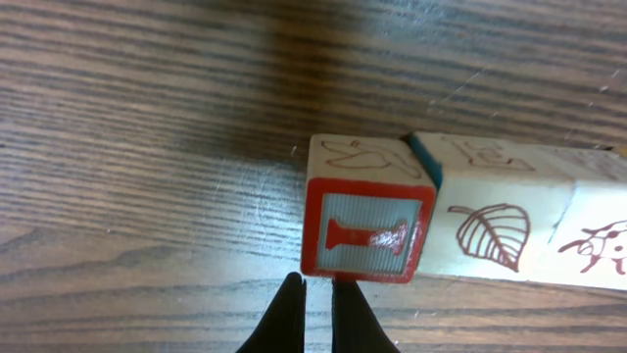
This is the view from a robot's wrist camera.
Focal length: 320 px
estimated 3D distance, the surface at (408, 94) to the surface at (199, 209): 7.8cm
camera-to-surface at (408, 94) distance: 9.2cm
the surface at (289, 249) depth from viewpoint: 11.7cm
